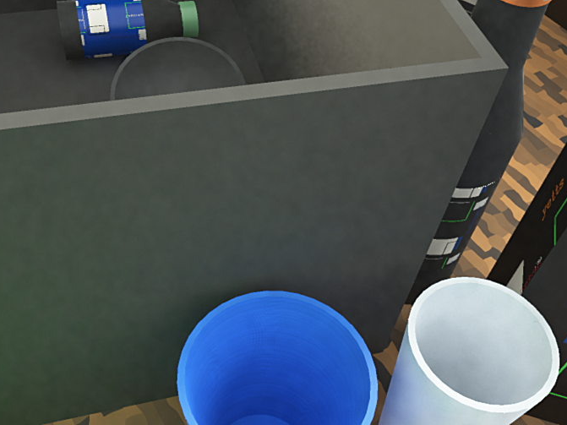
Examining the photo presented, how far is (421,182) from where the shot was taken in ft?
0.942

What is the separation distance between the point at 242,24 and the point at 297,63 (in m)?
0.163

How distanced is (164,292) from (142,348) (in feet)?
0.161

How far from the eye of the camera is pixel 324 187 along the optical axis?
0.271 meters

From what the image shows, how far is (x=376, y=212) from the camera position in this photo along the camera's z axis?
0.968ft

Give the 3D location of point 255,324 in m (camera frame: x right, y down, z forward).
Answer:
(-0.013, 0.054, 0.318)

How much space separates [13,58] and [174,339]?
0.342 metres

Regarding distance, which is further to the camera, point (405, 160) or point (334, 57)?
point (334, 57)

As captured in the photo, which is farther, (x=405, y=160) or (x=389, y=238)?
(x=389, y=238)

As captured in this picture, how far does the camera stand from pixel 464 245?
403 millimetres

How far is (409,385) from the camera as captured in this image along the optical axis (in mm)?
302

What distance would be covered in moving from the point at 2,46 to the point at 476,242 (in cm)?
42.1

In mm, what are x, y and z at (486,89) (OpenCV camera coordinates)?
(76, -46, 252)

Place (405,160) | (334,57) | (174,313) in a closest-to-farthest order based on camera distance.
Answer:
1. (405,160)
2. (174,313)
3. (334,57)

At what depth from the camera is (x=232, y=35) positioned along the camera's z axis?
0.602m

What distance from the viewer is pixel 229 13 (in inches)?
24.52

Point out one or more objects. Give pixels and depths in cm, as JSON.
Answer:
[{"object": "bottle", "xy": [122, 24], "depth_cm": 53.6}, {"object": "cup", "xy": [471, 357], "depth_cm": 35.0}]

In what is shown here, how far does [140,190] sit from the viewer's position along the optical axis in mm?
242
